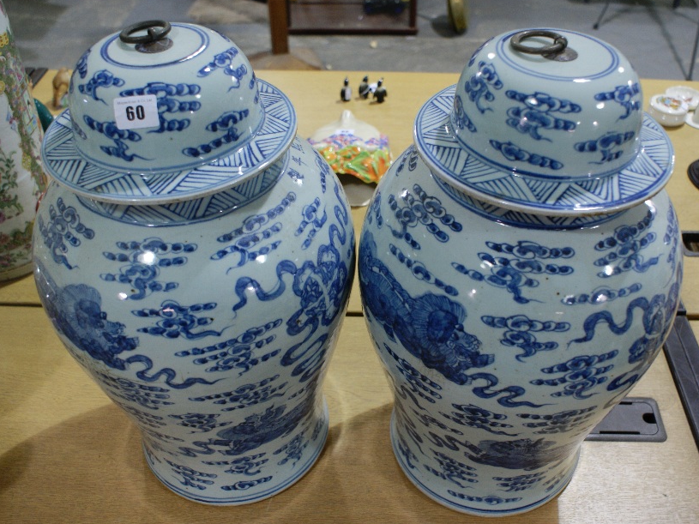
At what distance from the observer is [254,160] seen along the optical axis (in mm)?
762

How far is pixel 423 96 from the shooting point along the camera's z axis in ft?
6.58

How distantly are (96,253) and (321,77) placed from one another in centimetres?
145

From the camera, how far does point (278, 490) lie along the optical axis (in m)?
1.12

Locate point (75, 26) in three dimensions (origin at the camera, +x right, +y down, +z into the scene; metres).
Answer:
(-1.49, -1.28, 3.70)

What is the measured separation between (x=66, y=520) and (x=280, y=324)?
1.81ft

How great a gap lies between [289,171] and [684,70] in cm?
301

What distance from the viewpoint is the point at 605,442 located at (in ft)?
3.91

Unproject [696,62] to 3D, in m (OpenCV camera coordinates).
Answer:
(1.65, -0.95, 3.33)

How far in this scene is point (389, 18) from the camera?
3.63m

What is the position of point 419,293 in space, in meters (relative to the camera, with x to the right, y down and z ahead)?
(0.08, 0.04, 0.79)

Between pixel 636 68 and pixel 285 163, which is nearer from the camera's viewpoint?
pixel 285 163

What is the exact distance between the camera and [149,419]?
93cm

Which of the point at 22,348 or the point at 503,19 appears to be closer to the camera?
the point at 22,348

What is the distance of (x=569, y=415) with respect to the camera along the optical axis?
0.85 m

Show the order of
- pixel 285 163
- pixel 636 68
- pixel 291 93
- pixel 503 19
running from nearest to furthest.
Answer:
pixel 285 163
pixel 291 93
pixel 636 68
pixel 503 19

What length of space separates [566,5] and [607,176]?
3.55 meters

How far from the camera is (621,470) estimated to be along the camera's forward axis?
115 cm

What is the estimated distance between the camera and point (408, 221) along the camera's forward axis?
804 mm

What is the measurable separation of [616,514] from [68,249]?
902 mm

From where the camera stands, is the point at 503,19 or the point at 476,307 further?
the point at 503,19

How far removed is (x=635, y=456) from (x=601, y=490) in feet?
0.31

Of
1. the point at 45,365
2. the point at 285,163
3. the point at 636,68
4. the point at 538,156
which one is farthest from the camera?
the point at 636,68
